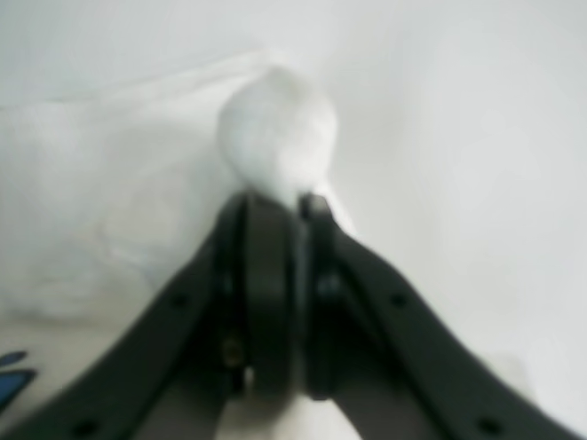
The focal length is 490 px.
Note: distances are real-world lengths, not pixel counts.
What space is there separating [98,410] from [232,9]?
24.6 cm

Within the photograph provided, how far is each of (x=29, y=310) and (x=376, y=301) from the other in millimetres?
159

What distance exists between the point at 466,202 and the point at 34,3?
0.247 metres

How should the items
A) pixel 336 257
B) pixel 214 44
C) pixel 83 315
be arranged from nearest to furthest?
1. pixel 336 257
2. pixel 83 315
3. pixel 214 44

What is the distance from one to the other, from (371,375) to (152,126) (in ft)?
0.549

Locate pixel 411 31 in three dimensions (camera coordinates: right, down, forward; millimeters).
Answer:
(62, -98, 263)

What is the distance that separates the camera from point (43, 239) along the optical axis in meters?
0.199

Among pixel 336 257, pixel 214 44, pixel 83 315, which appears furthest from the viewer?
pixel 214 44

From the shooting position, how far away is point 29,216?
0.201 metres

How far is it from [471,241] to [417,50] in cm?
10.5

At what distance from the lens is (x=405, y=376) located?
2.66 inches

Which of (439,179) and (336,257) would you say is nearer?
(336,257)

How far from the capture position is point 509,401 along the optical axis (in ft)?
0.204

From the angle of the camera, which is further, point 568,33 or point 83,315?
point 568,33

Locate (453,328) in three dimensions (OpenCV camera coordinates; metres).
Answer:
(0.071, 0.048, 0.213)

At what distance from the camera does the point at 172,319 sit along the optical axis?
0.079 metres

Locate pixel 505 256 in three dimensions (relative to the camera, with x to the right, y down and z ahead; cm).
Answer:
(9.8, 1.7, 22.4)

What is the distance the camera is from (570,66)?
0.258 meters

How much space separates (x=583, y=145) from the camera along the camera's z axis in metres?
0.243

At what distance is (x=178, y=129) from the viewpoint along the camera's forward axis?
0.703 ft

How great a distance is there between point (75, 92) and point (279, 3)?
0.380 feet

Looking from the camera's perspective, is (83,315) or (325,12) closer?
(83,315)

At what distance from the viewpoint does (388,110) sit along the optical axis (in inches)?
9.74
